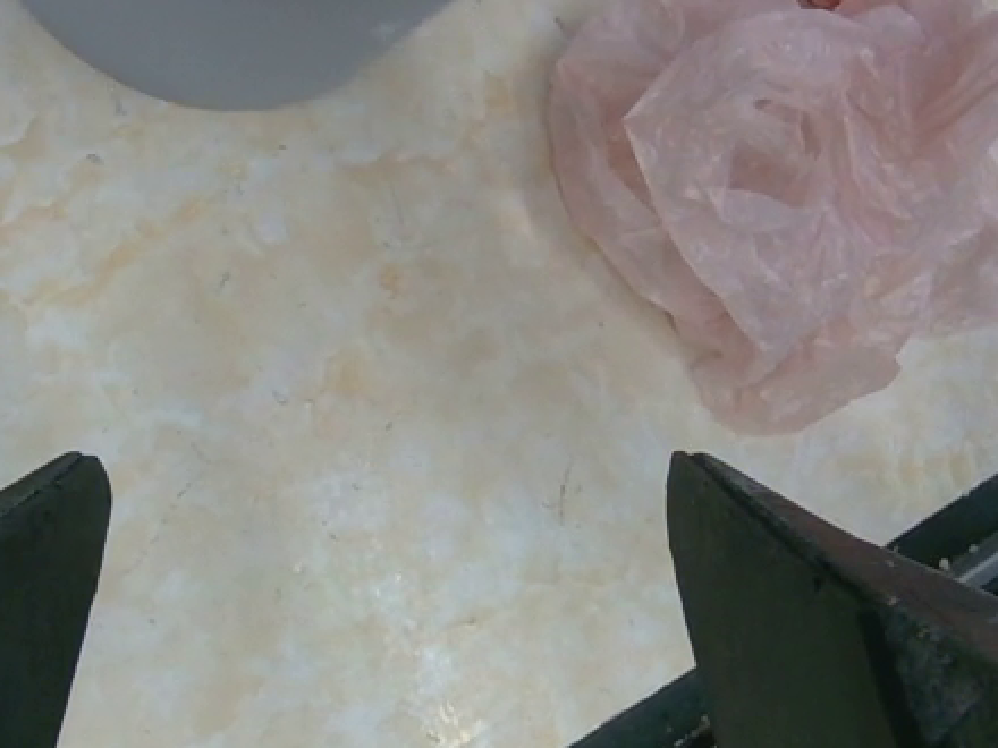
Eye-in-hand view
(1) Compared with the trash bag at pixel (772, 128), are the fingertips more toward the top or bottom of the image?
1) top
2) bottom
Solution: 2
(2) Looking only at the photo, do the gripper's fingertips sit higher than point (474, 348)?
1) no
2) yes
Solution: 1
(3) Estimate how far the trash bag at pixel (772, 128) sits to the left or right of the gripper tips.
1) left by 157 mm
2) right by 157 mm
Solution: 2
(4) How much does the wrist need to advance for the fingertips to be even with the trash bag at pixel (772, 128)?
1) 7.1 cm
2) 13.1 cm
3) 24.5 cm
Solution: 3
